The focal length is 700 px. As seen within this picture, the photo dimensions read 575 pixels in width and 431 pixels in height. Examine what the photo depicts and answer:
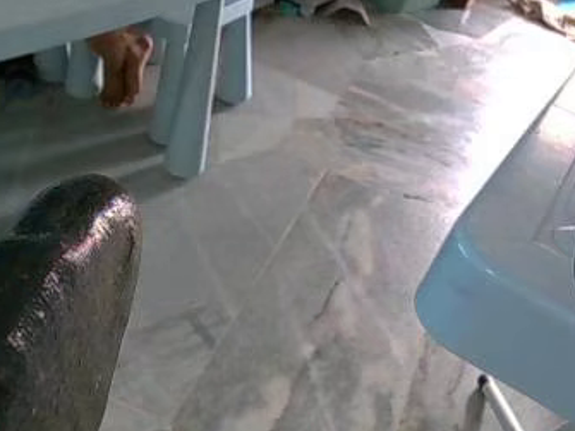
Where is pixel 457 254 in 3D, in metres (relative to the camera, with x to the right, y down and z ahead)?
(0.063, 0.014, 0.260)

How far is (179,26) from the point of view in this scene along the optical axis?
1.262 metres

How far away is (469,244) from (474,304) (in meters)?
0.022

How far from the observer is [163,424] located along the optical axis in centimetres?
99.3

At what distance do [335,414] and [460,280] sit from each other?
2.780 ft

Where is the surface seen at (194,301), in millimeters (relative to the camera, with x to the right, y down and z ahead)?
(-153, 138, 1162)

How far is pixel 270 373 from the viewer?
109.0 cm

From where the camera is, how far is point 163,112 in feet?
4.527

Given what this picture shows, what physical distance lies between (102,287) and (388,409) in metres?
1.057

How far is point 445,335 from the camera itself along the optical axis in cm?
27.5

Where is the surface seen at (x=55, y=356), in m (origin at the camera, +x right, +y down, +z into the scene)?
(-0.023, 0.014, 0.072)

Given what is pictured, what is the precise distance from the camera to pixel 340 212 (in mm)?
1412

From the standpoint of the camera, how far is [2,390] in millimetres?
62

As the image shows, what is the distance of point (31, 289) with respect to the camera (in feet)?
0.234

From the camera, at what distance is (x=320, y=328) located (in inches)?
46.29

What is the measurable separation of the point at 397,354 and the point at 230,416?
1.003ft

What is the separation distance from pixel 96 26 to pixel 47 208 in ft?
3.011
